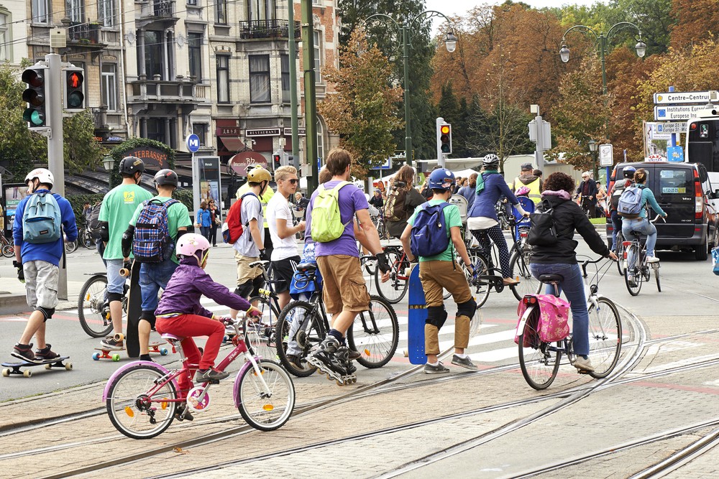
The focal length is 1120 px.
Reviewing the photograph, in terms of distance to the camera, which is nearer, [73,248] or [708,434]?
[708,434]

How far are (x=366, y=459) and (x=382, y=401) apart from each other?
78.5 inches

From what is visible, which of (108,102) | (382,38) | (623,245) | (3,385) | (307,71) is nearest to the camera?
(3,385)

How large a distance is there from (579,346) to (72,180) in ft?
113

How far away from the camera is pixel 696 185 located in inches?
866

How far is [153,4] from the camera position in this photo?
160 ft

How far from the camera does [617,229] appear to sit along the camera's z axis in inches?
797

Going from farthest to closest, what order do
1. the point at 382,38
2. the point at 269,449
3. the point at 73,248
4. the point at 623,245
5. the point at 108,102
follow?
the point at 382,38
the point at 108,102
the point at 73,248
the point at 623,245
the point at 269,449

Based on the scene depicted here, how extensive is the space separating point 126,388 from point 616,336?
4.61m

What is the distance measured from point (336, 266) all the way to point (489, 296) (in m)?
7.41

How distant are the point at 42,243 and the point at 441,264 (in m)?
3.75

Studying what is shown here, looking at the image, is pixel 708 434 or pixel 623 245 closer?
pixel 708 434

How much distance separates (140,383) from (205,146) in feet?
151

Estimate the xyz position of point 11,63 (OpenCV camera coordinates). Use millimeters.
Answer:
(-13486, -6819, 43531)

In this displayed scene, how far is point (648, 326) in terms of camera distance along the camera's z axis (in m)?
13.0

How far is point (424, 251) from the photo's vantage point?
9.71 m

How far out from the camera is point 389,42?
75312mm

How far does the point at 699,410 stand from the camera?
809 cm

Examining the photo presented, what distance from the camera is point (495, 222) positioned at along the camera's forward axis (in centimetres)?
1509

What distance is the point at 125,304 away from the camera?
1226 centimetres

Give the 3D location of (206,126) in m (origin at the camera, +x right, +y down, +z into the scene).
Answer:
(-7.16, -5.29, 52.72)

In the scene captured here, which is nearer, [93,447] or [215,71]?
[93,447]

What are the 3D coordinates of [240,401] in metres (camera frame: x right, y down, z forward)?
(-0.80, 1.10, 7.58)
